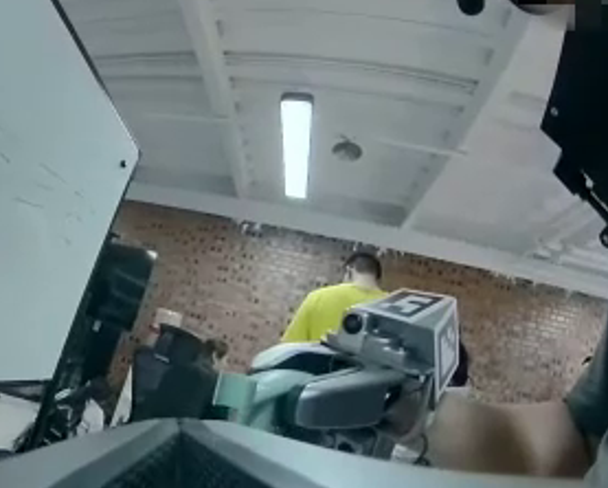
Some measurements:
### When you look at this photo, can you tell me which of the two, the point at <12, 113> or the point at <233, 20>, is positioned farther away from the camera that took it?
The point at <233, 20> is further away.

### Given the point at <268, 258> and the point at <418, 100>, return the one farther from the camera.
The point at <268, 258> is the farther one.

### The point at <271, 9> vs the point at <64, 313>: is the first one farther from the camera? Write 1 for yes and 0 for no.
1

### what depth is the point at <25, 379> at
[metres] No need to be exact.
The depth is 0.8 m.

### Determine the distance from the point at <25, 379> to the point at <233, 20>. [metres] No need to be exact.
About 2.6 m apart.

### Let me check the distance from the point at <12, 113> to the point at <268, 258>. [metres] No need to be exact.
~3.5 m

